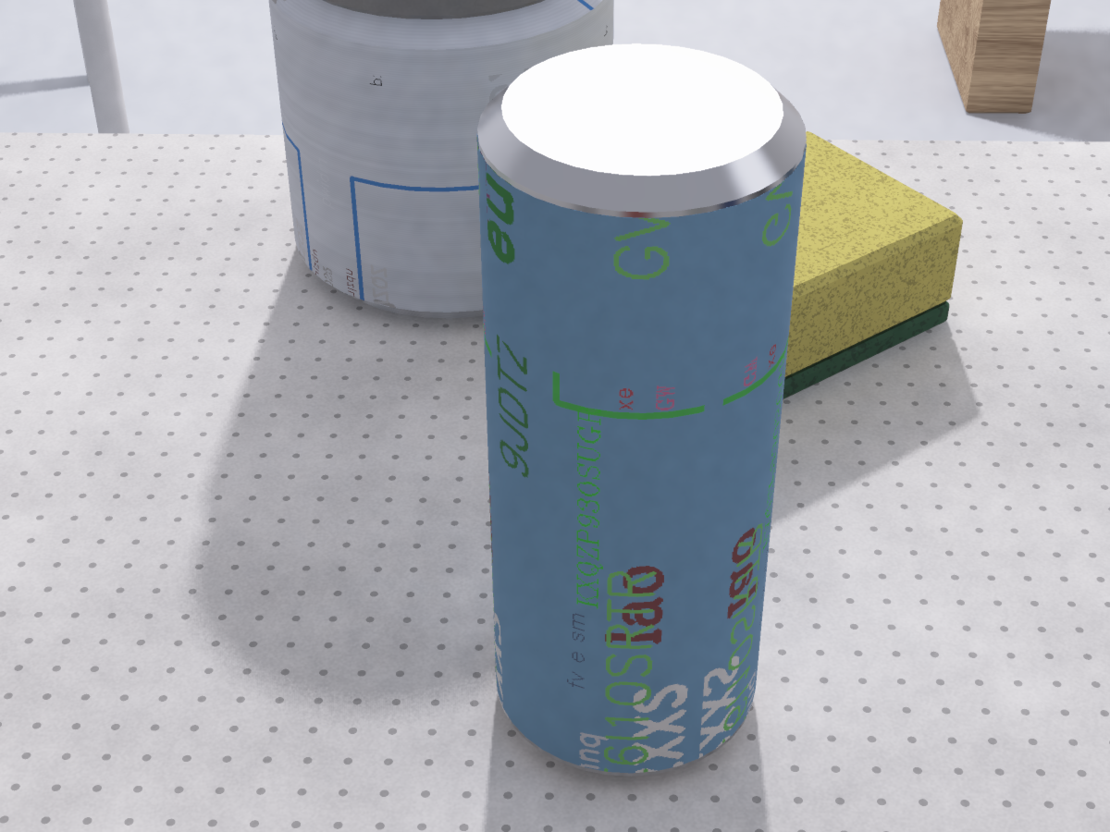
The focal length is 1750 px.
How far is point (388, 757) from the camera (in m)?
0.348
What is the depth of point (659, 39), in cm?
206.8
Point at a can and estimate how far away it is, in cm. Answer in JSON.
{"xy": [634, 394], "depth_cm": 28.3}
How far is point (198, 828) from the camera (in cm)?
33.4
